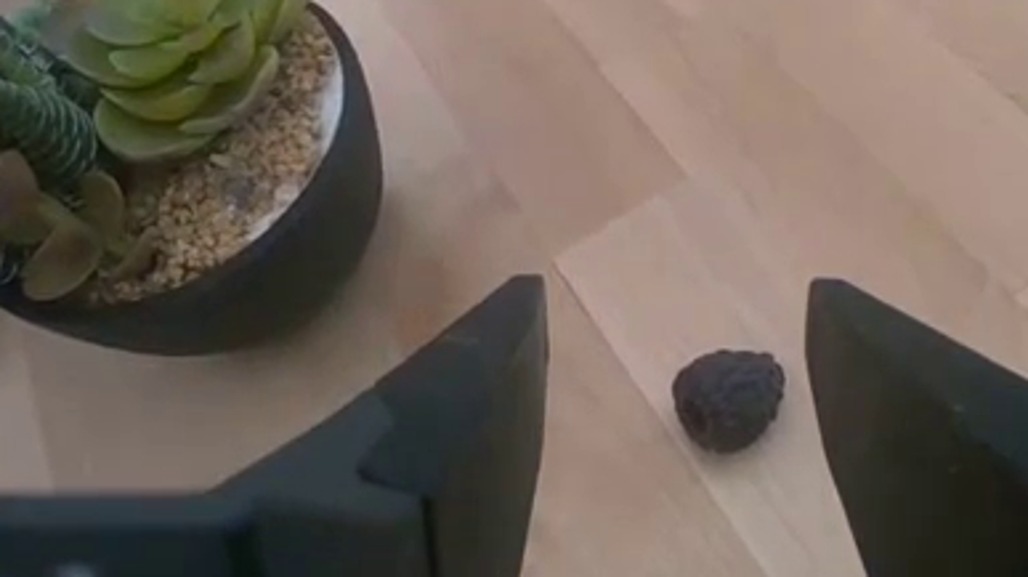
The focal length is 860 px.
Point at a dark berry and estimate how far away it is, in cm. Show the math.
Location: (729, 397)
Edges: (673, 401), (782, 401)
Size in the image = 782 − 673 = 109 px
Actual size ≈ 2.6 cm
Depth = focal length × actual size / size in the image = 860 × 2.6 / 109 = 20.5 cm
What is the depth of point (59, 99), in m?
0.178
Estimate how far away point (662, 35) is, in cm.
28.7
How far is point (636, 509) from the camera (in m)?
0.202
